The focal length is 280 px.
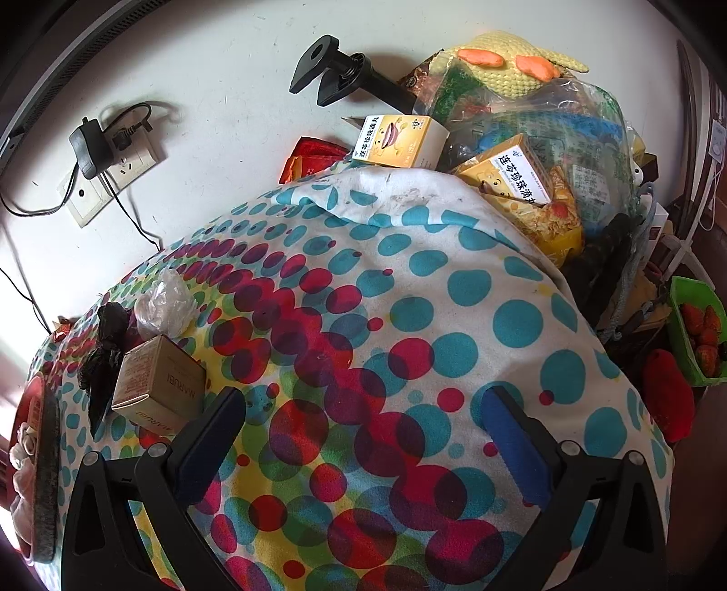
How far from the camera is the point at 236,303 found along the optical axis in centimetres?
19.7

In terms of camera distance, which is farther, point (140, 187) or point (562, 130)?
point (140, 187)

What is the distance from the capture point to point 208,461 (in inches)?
2.82

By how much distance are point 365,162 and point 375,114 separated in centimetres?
13.1

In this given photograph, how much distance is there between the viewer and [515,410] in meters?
0.084

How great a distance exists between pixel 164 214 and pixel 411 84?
0.363m

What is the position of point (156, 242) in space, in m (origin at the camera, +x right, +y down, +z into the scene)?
(-0.299, -0.096, 0.318)

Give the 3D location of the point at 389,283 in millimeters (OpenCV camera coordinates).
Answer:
(17, -16, 172)

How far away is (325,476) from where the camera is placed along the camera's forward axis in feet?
0.352

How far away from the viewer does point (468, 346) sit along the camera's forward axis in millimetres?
127

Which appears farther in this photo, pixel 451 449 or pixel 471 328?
pixel 471 328

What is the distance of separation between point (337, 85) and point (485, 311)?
26.8cm

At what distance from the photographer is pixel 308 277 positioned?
0.194 m

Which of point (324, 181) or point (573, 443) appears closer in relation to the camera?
point (573, 443)

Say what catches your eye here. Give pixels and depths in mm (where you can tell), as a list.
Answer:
- socket (133, 163)
- spotted cloth (364, 341): 149 mm

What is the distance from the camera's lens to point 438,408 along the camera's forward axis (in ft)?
0.379

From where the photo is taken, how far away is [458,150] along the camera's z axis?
21.8 centimetres

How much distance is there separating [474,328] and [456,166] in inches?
6.61
